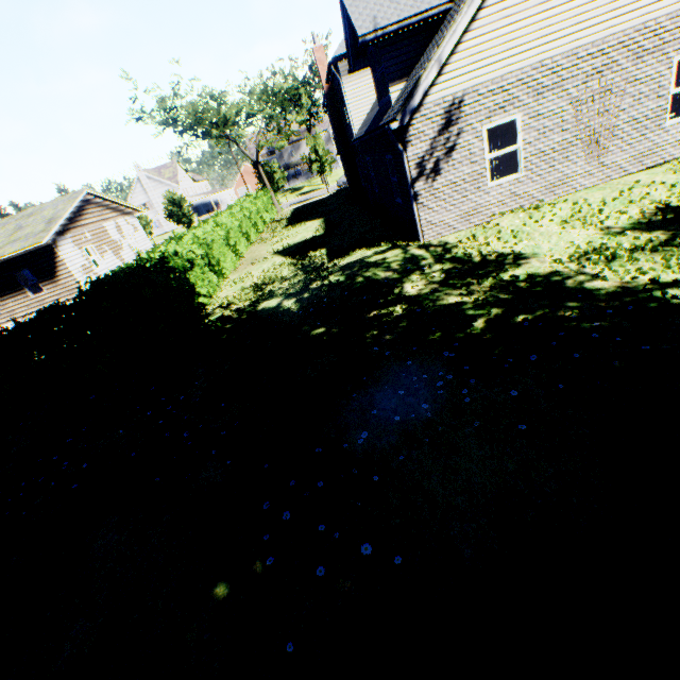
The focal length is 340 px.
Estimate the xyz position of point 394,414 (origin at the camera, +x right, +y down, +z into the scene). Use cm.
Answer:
(76, 104, 471)

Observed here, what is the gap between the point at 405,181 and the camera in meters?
10.5

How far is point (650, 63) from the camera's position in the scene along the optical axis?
879 cm

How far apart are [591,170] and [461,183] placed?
3.82 metres

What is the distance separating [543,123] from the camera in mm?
9266

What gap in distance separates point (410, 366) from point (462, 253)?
442cm

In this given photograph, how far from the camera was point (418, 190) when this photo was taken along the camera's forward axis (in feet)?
32.2

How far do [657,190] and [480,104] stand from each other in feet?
15.7

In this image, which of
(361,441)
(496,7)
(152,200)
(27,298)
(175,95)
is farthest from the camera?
(152,200)

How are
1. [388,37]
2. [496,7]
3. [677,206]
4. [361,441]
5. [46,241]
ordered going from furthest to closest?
[46,241] > [388,37] > [496,7] > [677,206] > [361,441]

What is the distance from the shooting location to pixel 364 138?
41.7ft

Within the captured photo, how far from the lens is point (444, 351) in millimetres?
5617

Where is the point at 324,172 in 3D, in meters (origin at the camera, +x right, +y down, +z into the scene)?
(-1.95, -21.21, 43.09)

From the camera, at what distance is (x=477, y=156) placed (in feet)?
31.2

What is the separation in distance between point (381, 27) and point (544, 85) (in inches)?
177

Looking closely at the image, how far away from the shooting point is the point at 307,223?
22.3 metres

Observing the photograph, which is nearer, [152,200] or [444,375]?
[444,375]

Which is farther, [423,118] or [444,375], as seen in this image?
[423,118]

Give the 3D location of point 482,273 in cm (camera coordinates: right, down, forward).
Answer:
(321, -149, 765)

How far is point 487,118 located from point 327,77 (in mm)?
13298

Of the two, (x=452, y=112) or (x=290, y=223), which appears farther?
(x=290, y=223)

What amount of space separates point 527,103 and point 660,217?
14.7ft

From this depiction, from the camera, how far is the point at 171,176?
65188 mm
